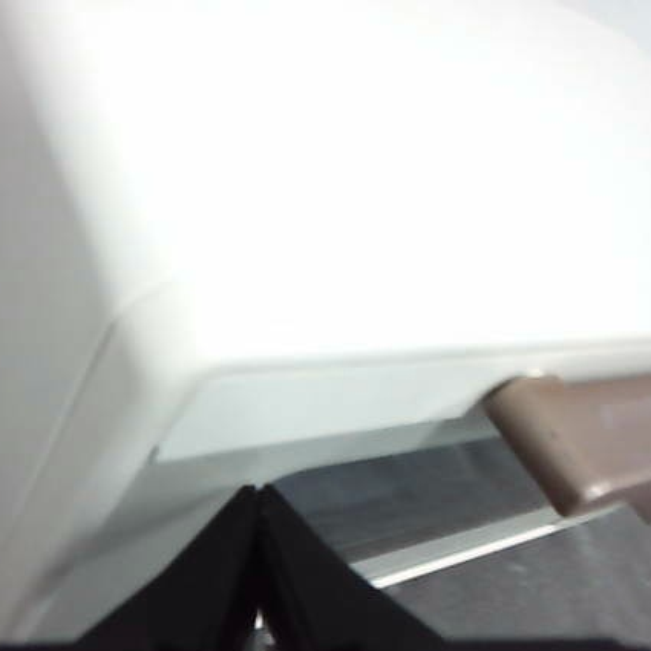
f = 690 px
[request] alignment move for the brown handle at (615, 438)?
(A) left 7.1 centimeters, up 0.8 centimeters
(B) right 7.1 centimeters, up 0.8 centimeters
[reply] B
[request] How much approach distance remains between the fingertips and the brown handle at (615, 438)?
(A) 9.1 centimeters
(B) 2.3 centimeters
(C) 4.5 centimeters
(D) 18.2 centimeters
[reply] B
